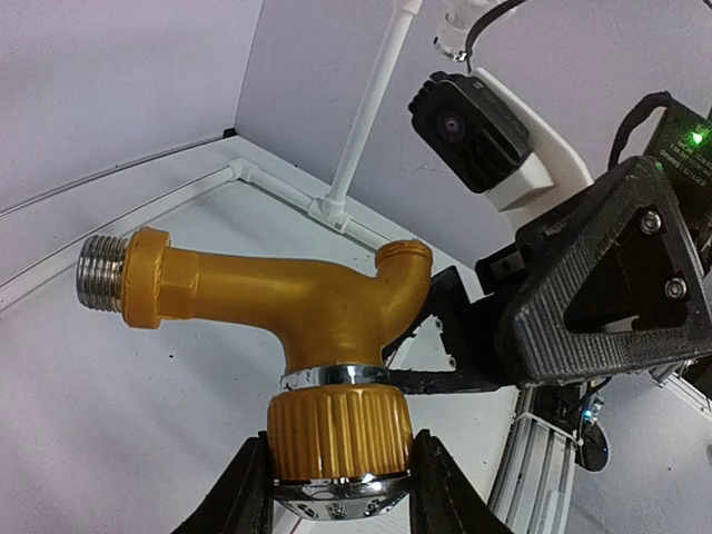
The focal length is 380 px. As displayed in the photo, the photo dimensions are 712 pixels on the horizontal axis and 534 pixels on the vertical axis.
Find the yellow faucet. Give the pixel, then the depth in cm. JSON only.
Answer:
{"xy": [317, 305], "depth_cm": 9.4}

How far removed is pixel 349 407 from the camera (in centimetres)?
8.1

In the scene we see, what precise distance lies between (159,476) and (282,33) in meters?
0.76

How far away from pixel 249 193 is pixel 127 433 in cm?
43.9

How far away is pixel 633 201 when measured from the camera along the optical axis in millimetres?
85

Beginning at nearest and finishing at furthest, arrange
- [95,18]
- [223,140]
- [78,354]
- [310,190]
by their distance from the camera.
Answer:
[78,354] < [95,18] < [310,190] < [223,140]

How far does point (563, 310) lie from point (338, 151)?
0.68m

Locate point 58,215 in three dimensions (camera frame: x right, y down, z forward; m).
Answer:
(-0.410, -0.064, 0.430)

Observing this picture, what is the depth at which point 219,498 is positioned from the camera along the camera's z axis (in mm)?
63

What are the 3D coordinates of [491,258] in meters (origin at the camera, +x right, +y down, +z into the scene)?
(0.075, -0.001, 0.187)

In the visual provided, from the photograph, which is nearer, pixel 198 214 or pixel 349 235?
pixel 198 214

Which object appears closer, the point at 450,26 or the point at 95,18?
the point at 450,26

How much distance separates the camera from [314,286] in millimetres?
95

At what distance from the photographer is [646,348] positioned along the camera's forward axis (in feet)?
0.24

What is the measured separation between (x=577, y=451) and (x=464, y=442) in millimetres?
174

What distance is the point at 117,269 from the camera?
8.1cm

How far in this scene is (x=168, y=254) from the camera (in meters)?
0.09

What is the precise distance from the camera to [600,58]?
42.8cm
